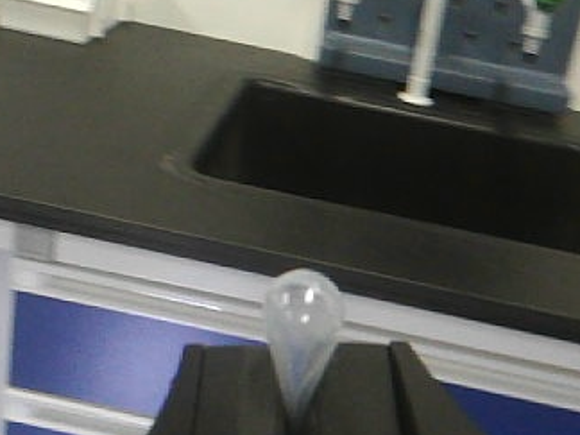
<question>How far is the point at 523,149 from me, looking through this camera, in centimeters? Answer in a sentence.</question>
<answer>The camera sees the point at 523,149 at a depth of 124.0 centimeters.</answer>
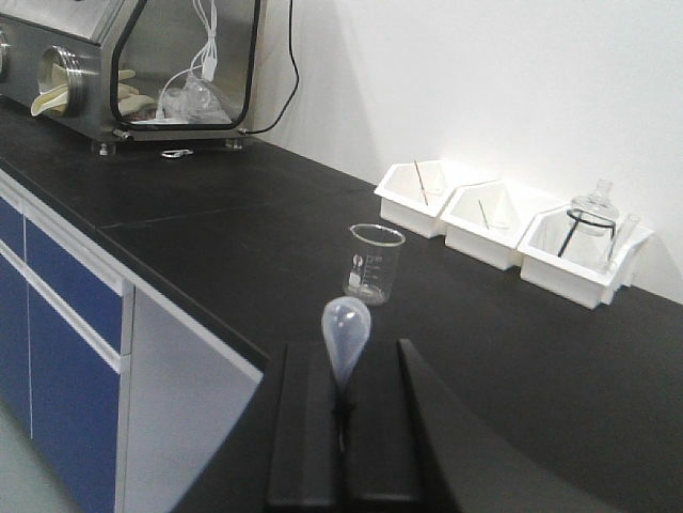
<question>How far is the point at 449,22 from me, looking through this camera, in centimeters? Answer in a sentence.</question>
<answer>The camera sees the point at 449,22 at a depth of 118.9 centimeters.</answer>
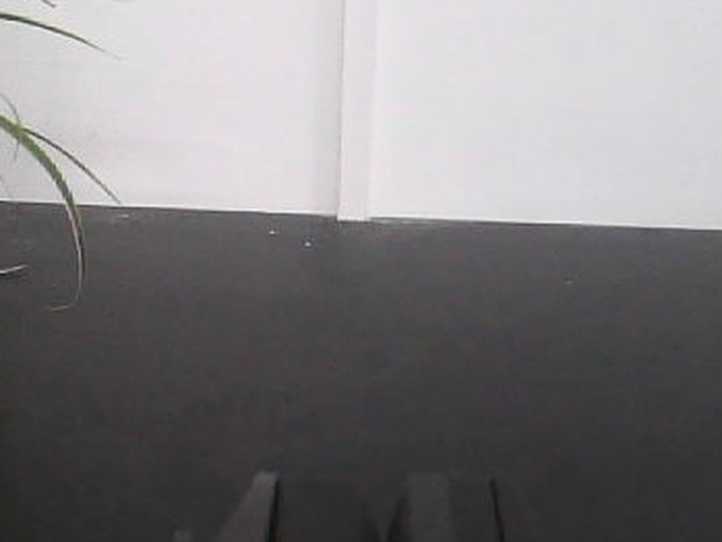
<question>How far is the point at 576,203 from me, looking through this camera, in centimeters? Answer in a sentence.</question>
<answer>The camera sees the point at 576,203 at a depth of 89.9 centimeters.</answer>
